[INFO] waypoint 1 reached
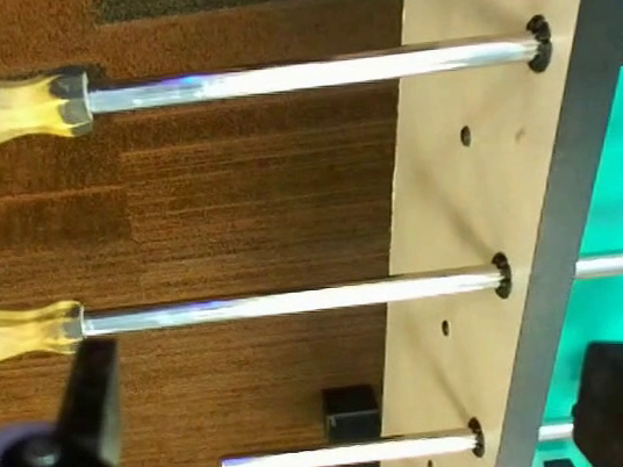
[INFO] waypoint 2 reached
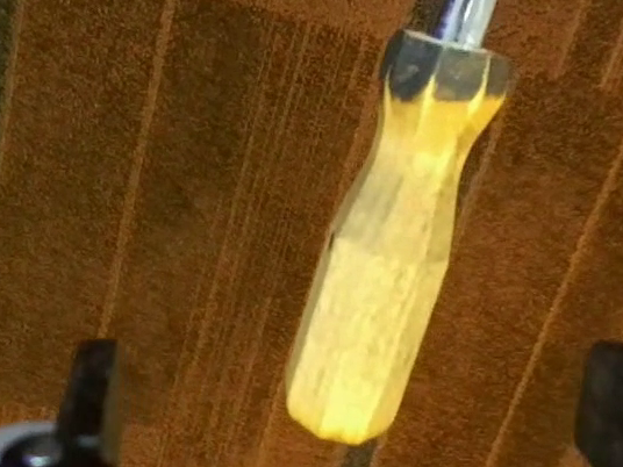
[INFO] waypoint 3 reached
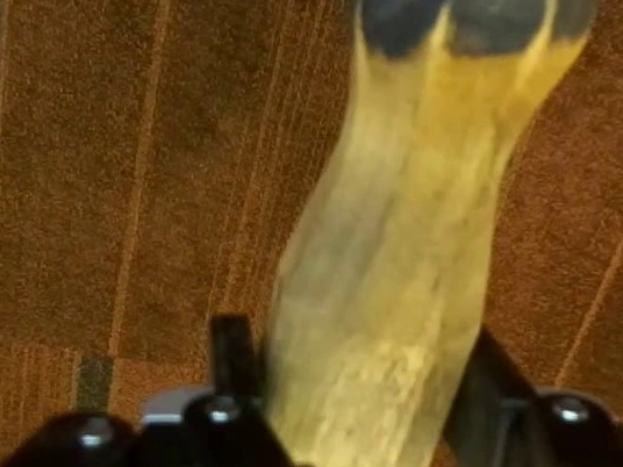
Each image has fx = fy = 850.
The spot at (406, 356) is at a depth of 14 centimeters.
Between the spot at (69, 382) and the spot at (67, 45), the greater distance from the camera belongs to the spot at (69, 382).
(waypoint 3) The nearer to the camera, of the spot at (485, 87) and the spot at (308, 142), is the spot at (485, 87).
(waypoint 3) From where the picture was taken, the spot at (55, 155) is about 99 centimeters away.
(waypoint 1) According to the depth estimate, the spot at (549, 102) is 46 centimeters from the camera.
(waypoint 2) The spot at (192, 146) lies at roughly 108 centimeters from the camera.
